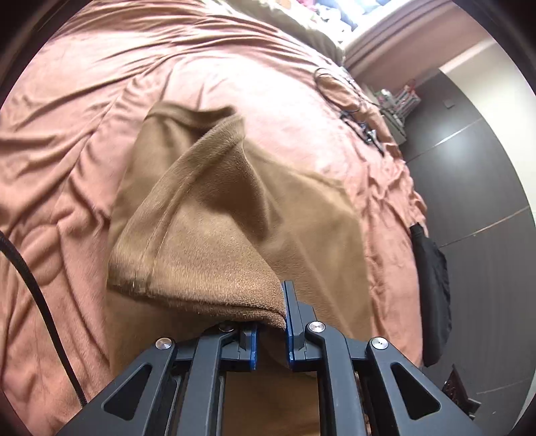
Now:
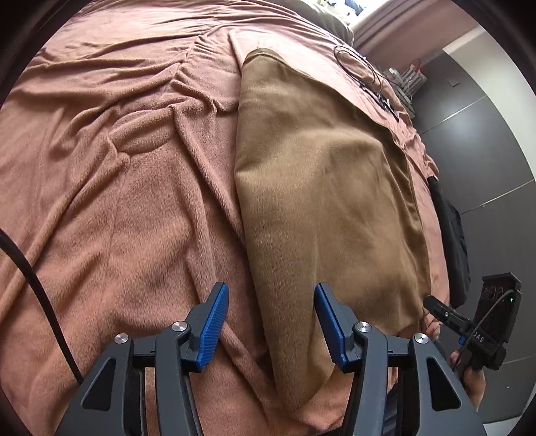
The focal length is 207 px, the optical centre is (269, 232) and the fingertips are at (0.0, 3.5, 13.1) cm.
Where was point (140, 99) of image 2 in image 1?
[38, 211]
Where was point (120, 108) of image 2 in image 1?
[23, 225]
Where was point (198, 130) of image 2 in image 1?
[84, 259]
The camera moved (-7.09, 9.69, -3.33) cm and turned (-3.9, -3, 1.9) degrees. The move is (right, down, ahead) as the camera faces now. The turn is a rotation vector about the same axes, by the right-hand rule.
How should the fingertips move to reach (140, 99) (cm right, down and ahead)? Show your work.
In image 1: (38, 211)
Lens distortion: too large to triangulate
Estimated depth ≈ 12.4 cm
Right of the camera ≈ -11.1 cm
Down from the camera ≈ -11.4 cm
From the fingertips = (right, down, depth) - fingertips = (-11.1, -11.4, 12.4) - (0.0, 3.5, 13.1) = (-11.1, -14.9, -0.7) cm
Between the fingers? no
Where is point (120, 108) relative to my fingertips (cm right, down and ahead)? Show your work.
In image 1: (23, 225)
Lens distortion: too large to triangulate
Estimated depth ≈ 11.2 cm
Right of the camera ≈ -12.2 cm
Down from the camera ≈ -10.1 cm
From the fingertips = (right, down, depth) - fingertips = (-12.2, -10.1, 11.2) - (0.0, 3.5, 13.1) = (-12.2, -13.6, -1.9) cm
Between the fingers? no
